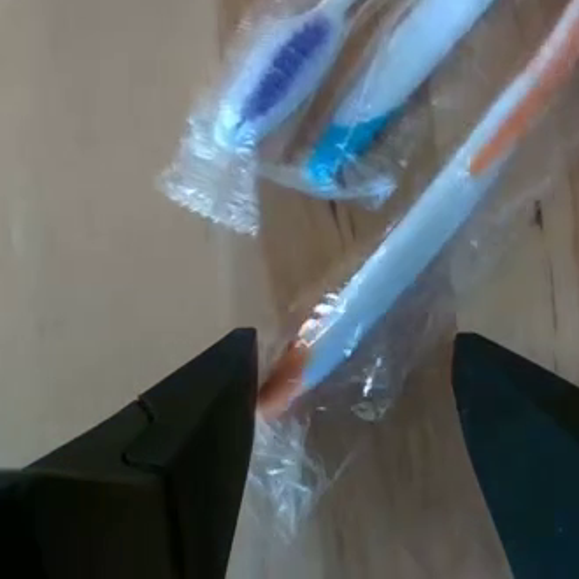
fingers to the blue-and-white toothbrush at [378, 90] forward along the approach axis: 23 millimeters
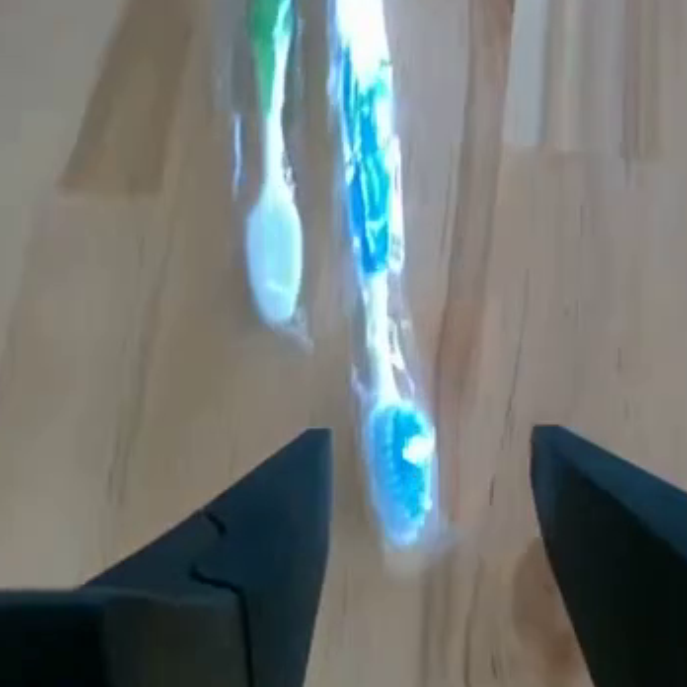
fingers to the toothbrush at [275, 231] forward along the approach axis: 66 millimeters
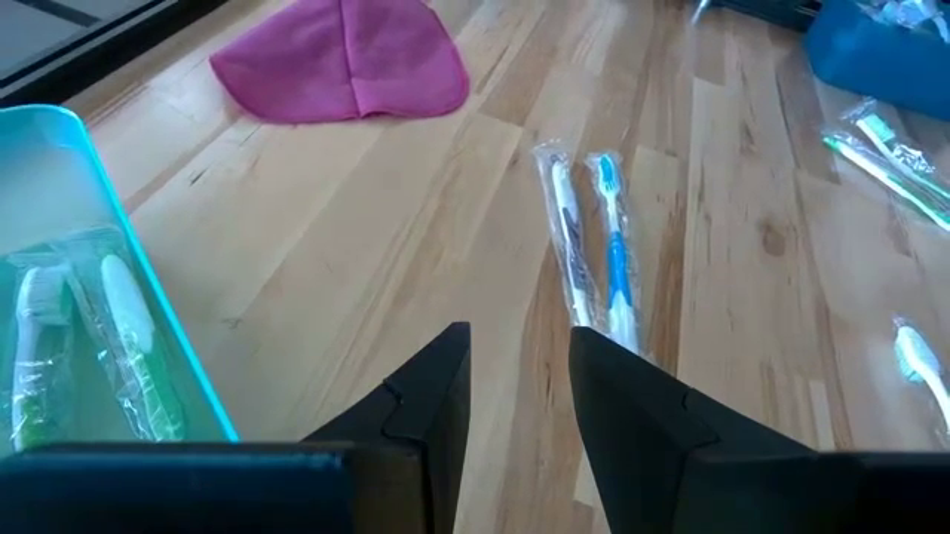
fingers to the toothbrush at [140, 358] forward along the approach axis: 82 millimeters
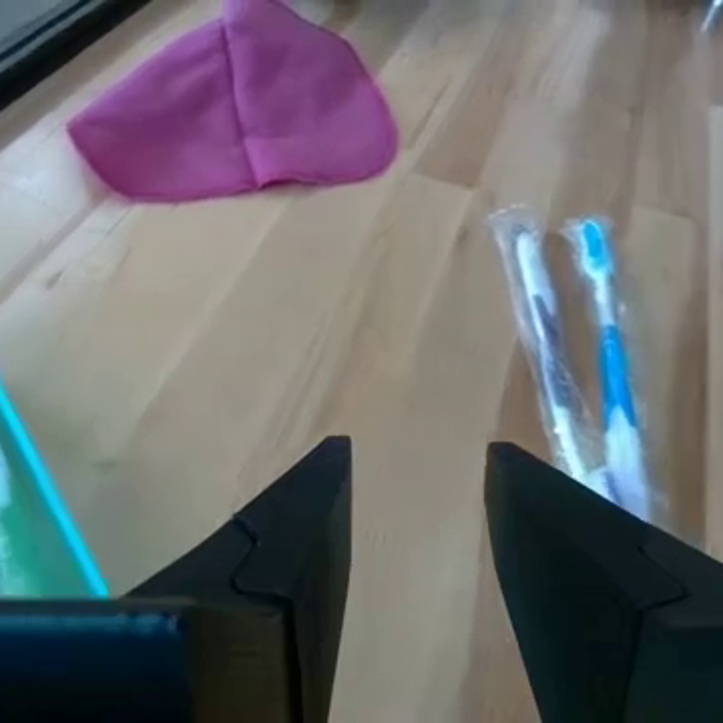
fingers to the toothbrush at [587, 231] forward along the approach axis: 244 millimeters
